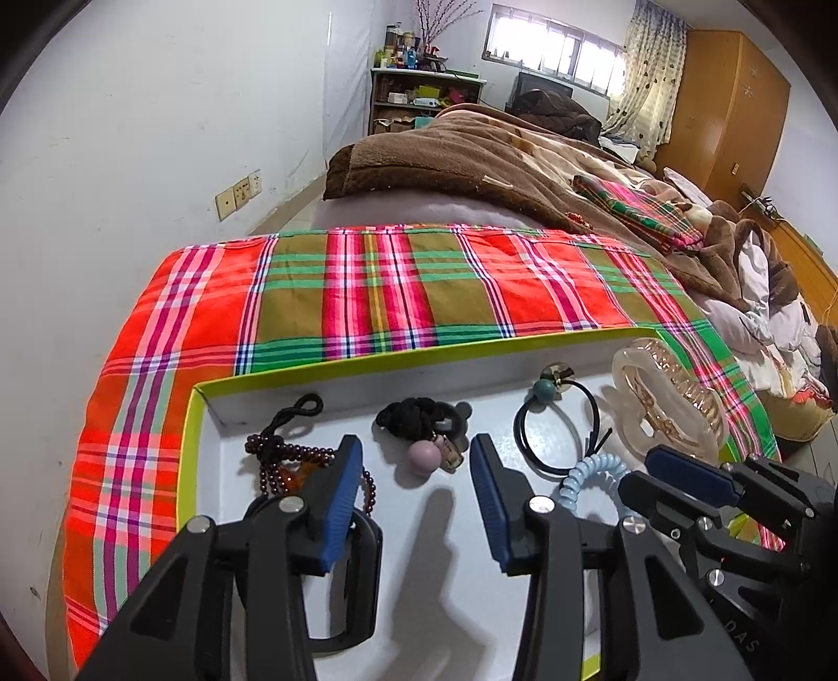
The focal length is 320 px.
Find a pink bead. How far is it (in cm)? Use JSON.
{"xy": [426, 457], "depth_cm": 13.2}
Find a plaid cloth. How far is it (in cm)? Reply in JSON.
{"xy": [263, 304], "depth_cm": 18.8}
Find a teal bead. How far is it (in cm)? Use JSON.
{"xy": [545, 388], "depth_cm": 16.3}
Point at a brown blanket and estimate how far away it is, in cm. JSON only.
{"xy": [478, 152], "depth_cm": 40.6}
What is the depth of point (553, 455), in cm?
14.8
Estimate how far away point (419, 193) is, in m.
0.35
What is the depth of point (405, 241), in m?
0.25
